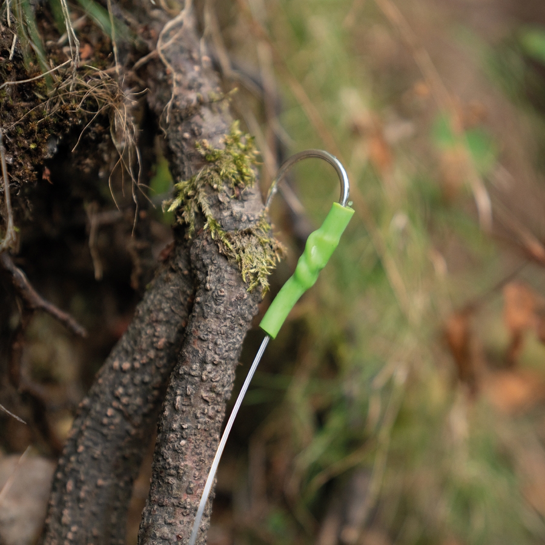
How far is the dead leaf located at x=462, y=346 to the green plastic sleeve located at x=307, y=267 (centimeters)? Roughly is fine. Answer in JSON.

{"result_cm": 19}

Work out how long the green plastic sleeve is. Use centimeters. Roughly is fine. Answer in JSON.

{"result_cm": 4}

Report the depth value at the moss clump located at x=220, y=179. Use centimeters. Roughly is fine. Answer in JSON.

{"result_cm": 17}

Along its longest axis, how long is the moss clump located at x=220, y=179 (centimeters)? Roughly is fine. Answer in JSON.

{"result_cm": 5}

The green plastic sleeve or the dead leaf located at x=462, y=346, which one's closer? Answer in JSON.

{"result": "green plastic sleeve"}

